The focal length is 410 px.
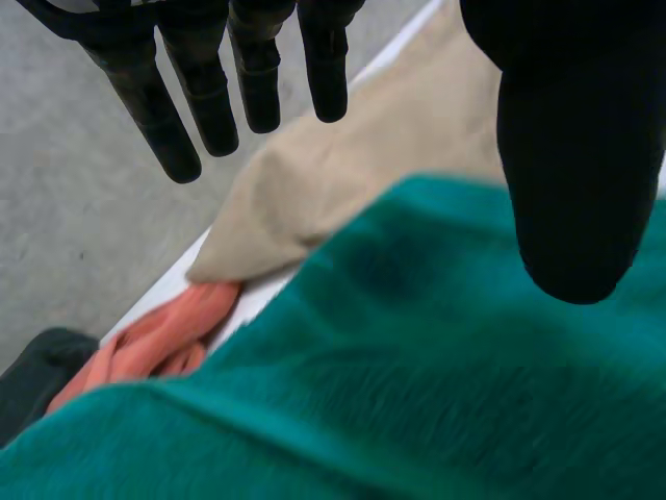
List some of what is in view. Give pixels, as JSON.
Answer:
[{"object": "green cloth", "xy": [415, 365]}]

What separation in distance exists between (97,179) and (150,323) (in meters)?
0.35

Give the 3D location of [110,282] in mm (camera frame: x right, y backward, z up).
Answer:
(-328, -598, -43)

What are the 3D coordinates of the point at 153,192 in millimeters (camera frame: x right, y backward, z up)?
(-274, -617, 93)

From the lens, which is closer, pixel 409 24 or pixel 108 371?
pixel 108 371

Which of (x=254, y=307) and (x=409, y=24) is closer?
(x=254, y=307)

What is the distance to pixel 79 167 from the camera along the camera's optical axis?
1.849ft

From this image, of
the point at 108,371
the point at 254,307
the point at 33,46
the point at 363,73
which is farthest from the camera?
the point at 363,73

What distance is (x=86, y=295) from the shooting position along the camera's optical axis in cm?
58.2

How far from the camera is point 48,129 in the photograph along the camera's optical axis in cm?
54.1

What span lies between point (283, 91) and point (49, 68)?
1.112ft

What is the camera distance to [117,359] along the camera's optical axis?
0.917 feet

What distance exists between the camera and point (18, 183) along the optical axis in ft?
1.74

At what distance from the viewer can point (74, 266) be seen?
0.57 metres

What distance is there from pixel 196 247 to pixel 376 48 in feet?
1.72

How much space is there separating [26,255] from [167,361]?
1.291ft

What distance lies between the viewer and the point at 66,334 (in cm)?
50.8

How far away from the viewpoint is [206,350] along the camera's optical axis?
318 mm
